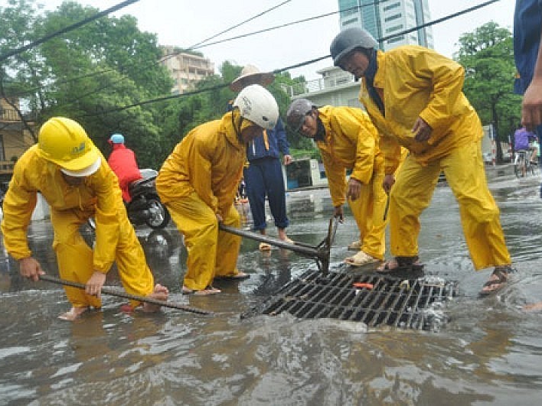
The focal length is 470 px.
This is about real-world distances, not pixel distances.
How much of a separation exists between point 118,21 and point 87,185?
3700 cm

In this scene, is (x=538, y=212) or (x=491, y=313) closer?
(x=491, y=313)

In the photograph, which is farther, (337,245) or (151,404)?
(337,245)

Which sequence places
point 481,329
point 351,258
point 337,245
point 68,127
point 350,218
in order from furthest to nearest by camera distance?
1. point 350,218
2. point 337,245
3. point 351,258
4. point 68,127
5. point 481,329

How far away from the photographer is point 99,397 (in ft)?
5.11

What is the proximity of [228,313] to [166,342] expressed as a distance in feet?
1.90

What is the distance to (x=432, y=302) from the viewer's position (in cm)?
256

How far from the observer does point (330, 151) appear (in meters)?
4.03

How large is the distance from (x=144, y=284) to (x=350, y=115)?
214 cm

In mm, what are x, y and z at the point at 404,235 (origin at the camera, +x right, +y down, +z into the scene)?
(962, 237, 3353)

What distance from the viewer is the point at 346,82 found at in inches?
1385

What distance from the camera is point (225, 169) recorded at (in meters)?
3.49

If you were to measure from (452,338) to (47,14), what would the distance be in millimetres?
28465

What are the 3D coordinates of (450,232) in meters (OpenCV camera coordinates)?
(1.87, 0.30, 4.85)

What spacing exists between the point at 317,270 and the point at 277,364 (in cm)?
203

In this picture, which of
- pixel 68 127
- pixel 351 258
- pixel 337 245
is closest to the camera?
pixel 68 127

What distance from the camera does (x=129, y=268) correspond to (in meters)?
3.01

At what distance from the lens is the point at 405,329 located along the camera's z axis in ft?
6.81

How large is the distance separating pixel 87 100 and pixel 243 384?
23.6 m

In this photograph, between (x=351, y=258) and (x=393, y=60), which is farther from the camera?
(x=351, y=258)

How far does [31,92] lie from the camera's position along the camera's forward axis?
2253cm

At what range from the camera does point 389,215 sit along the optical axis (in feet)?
11.2

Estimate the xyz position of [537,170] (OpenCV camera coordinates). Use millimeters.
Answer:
(9123, -1099, 15893)
